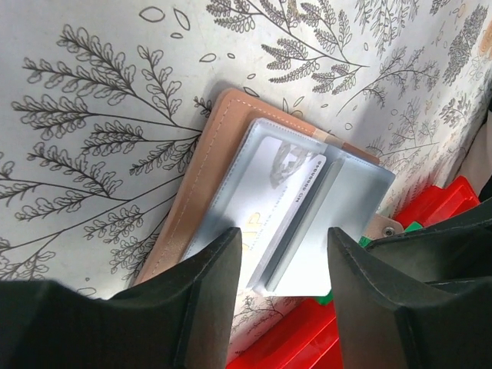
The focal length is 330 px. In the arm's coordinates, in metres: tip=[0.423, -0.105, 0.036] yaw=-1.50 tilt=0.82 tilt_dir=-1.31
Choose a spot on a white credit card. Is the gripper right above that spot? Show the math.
White credit card: pixel (284, 165)
Where the gripper would land: (264, 214)
Error right in the image ≈ 0.013 m
Error up in the image ≈ 0.022 m
Image right, in the arm's axes = (cos(yaw), sin(yaw)) = (cos(-1.50), sin(-1.50)) = (0.071, -0.997)
Image up, in the arm's axes = (-sin(yaw), cos(yaw)) = (0.997, 0.071)
Move = error right × image right + error up × image up = 0.013 × (0.071, -0.997) + 0.022 × (0.997, 0.071) = (0.023, -0.011) m
New position = tip + move = (0.423, -0.105) + (0.023, -0.011) = (0.446, -0.116) m
Distance to move = √(0.023² + (-0.011)²) = 0.025 m
Lined up (within 0.02 m)? 0.025 ≥ 0.02, so no
